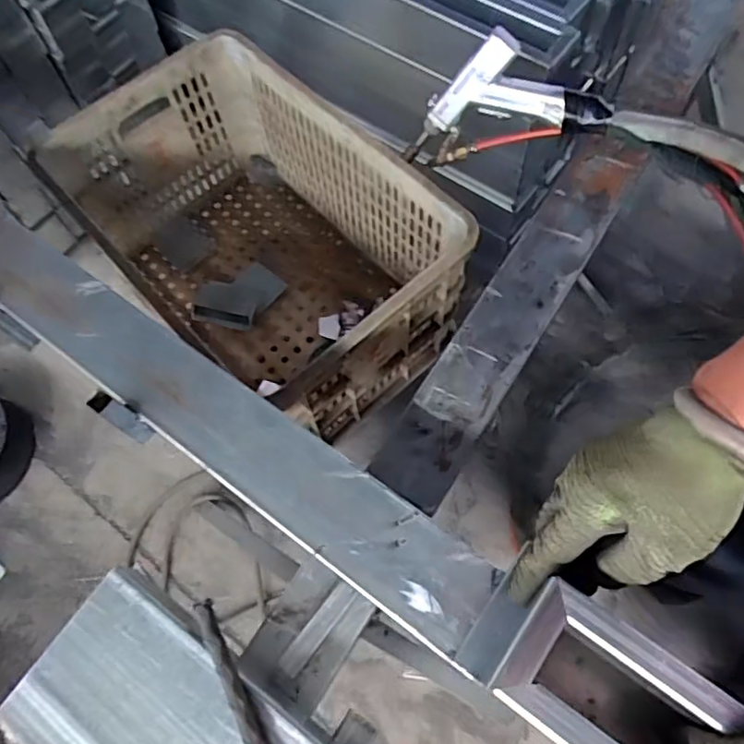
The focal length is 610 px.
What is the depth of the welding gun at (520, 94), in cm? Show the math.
Endpoints: (502, 27), (406, 161)
Real size ~ 21.5 cm
Apparent size = sqrt((502 - 406)**2 + (161 - 27)**2) = 165 px
Distance from the camera = focal length * real size / apparent size = 610 * 21.5 / 165 = 79.5 cm
